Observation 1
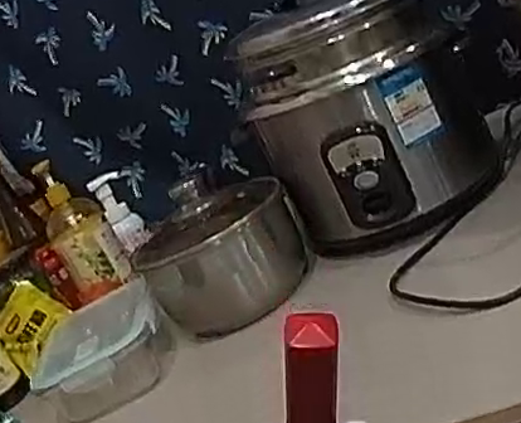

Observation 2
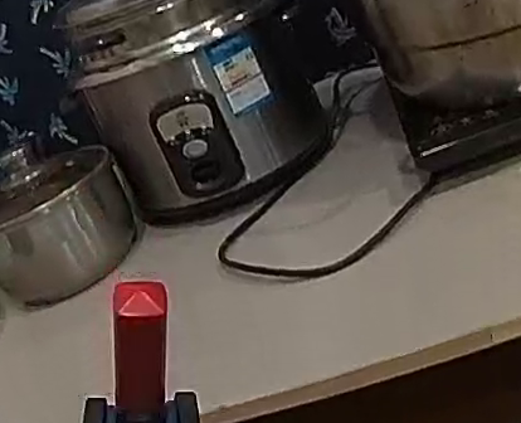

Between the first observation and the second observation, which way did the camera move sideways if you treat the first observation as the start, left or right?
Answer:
right
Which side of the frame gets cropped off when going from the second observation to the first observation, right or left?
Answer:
right
